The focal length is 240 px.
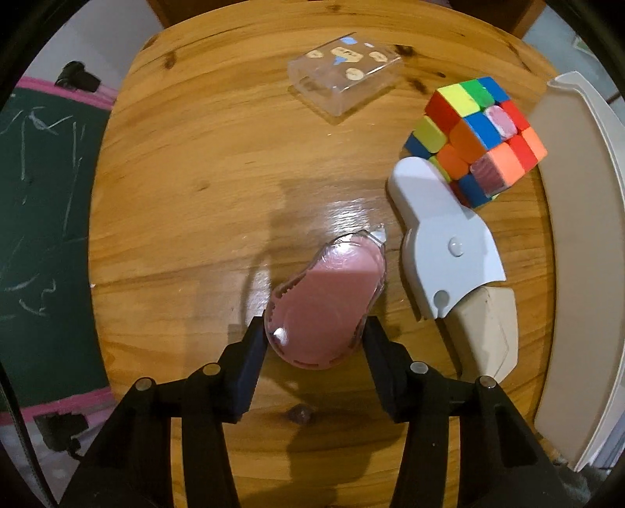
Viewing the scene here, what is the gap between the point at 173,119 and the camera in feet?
0.446

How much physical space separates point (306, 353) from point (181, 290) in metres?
0.084

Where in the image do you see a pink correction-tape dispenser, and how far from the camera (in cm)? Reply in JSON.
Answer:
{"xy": [328, 281], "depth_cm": 10.6}

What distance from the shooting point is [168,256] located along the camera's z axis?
13.1 cm

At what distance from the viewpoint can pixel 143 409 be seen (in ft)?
0.164

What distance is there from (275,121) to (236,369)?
0.139m

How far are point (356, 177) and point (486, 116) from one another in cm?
8.0

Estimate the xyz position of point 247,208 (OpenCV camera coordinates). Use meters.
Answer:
(-0.037, -0.030, 0.130)

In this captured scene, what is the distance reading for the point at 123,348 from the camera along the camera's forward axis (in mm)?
129

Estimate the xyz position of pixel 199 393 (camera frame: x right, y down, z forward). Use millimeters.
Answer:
(-36, 41, 61)

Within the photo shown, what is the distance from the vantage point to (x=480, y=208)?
4.92 inches

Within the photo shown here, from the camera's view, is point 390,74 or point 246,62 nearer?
point 390,74

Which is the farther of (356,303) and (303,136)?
(303,136)

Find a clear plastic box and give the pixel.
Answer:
(346, 72)

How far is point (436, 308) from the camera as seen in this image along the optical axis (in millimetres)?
105

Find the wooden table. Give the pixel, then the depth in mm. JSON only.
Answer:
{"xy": [188, 195], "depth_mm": 132}

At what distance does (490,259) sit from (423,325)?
0.054 m

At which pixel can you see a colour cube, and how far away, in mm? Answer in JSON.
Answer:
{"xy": [481, 137], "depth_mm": 73}

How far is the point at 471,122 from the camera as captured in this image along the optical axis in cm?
7.4

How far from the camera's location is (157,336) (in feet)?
0.421

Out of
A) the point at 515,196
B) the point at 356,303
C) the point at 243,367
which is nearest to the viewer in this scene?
the point at 243,367
